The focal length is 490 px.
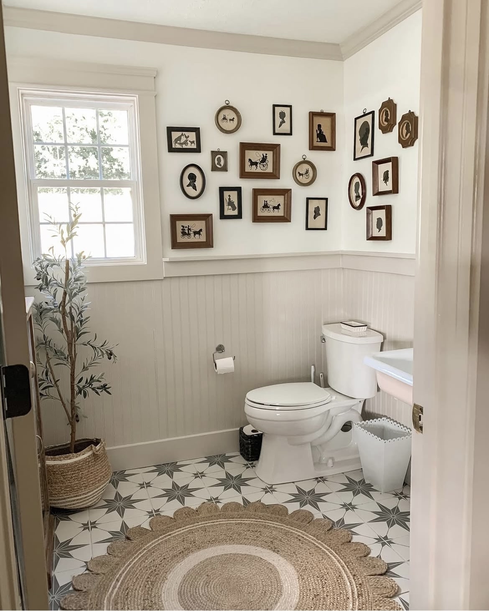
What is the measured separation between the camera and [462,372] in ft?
3.55

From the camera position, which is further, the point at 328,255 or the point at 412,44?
the point at 328,255

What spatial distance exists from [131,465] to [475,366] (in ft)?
8.10

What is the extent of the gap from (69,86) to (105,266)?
0.99m

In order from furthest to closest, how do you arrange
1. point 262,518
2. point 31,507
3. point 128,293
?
point 128,293, point 262,518, point 31,507

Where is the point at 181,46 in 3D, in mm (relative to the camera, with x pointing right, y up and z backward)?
(-366, 1506, -2873)

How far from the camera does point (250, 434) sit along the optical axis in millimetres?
3152

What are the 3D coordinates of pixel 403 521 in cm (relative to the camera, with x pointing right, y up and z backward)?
(78, -106, -243)

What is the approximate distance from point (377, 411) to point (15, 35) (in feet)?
9.63

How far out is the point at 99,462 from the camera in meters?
2.61

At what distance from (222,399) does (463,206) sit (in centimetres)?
241

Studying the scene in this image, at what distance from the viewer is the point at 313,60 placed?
10.3 ft

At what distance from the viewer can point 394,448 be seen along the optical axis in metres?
2.62

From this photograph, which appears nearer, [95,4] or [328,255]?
[95,4]

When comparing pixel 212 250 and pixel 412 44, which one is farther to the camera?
pixel 212 250

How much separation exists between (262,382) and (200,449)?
1.92 ft

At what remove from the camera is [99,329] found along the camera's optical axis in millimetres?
2916

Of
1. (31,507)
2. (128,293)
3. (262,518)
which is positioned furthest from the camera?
(128,293)

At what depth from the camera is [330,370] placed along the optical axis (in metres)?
3.11

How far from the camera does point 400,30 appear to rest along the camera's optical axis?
8.61 ft

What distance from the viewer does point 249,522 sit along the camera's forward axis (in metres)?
2.45

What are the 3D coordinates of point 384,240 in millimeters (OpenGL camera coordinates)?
(812, 380, -2867)

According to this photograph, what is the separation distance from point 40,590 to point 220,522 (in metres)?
1.61
